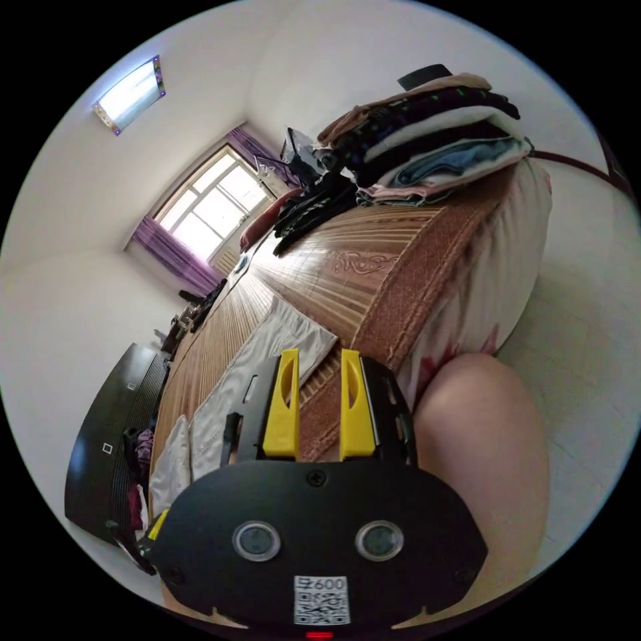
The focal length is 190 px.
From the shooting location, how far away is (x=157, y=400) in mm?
1394

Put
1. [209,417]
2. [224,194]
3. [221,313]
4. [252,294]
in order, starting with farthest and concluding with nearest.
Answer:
[224,194] > [221,313] > [252,294] > [209,417]

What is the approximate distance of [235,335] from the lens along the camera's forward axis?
561 mm

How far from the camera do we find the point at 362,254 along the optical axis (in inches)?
11.59

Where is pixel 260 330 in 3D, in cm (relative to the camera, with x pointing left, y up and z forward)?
(14.2, -0.2, 43.3)

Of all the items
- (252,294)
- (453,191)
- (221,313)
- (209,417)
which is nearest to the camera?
(453,191)

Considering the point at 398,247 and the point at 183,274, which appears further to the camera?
the point at 183,274

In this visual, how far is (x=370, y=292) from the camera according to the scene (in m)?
0.24

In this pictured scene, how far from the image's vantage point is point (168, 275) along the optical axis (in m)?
3.40

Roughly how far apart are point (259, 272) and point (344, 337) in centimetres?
64.9

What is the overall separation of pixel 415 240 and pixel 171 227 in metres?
5.17

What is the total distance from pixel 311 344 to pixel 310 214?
1.726 feet

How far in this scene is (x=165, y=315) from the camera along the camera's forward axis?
8.679 ft

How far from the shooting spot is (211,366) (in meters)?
0.58

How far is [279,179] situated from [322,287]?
144.43 inches

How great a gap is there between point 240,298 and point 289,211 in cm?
44.7

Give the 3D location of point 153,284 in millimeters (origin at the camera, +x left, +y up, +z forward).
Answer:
(3548, 945, 3006)

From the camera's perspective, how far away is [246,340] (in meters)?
0.47

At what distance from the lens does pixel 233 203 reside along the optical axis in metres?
3.68

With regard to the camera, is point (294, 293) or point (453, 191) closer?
point (453, 191)

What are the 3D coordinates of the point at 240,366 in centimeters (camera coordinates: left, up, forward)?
(18.5, -8.7, 41.0)

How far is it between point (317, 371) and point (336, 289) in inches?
5.29
